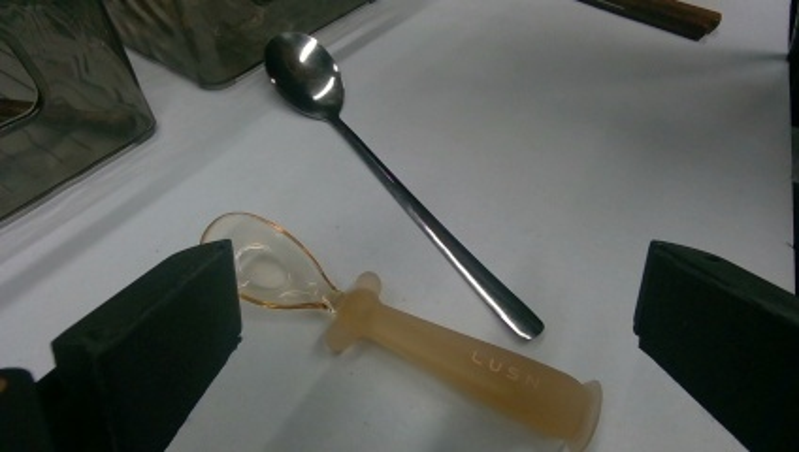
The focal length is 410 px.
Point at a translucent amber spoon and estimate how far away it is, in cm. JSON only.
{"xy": [515, 383], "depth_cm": 11.2}
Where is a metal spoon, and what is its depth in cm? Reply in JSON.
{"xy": [304, 72], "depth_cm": 19.6}
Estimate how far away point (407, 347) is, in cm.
12.1
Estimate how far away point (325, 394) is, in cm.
12.1
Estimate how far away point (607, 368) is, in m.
0.13
